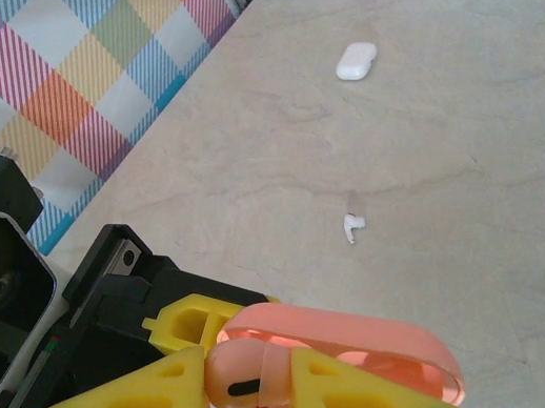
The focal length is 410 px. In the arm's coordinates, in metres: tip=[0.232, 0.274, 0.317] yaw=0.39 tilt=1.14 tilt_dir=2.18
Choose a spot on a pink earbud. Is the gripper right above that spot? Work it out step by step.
Pink earbud: at (245, 369)
Going straight down, the gripper lands at: (247, 371)
Offset right in the picture ≈ 0.003 m
Offset up in the picture ≈ -0.001 m
Picture right, in the arm's axes = (cos(yaw), sin(yaw)) = (cos(0.39), sin(0.39)) = (0.925, 0.380)
Picture up, in the arm's axes = (-sin(yaw), cos(yaw)) = (-0.380, 0.925)
Move = offset right * picture right + offset up * picture up = 0.003 * (0.925, 0.380) + (-0.001) * (-0.380, 0.925) = (0.003, 0.000) m
New position = tip + move = (0.232, 0.274) + (0.003, 0.000) = (0.235, 0.274) m
Distance to move = sqrt(0.003^2 + 0.000^2) = 0.003 m
Lined up (within 0.02 m)? 0.003 < 0.02, so yes
